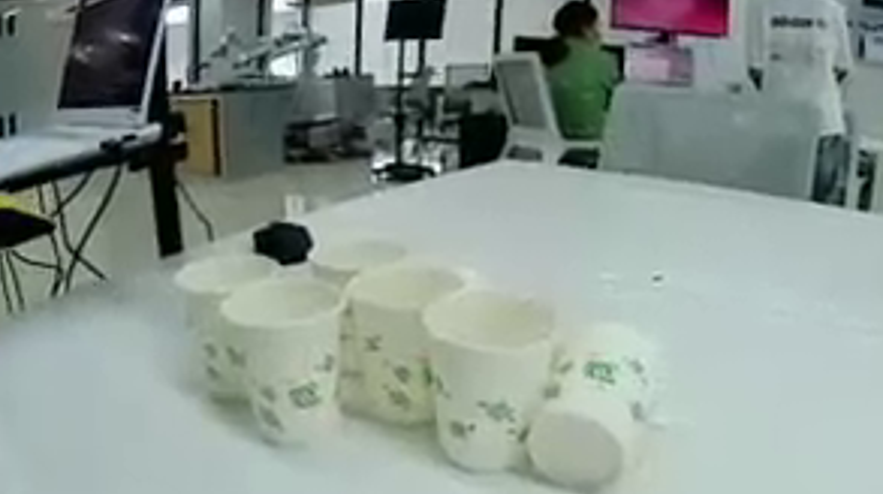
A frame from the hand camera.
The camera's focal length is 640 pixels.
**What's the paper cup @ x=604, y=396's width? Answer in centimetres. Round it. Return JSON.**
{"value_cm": 6}

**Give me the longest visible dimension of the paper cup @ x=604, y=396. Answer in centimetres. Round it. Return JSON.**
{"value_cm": 9}

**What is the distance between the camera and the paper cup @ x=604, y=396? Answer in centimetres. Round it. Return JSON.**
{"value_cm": 33}

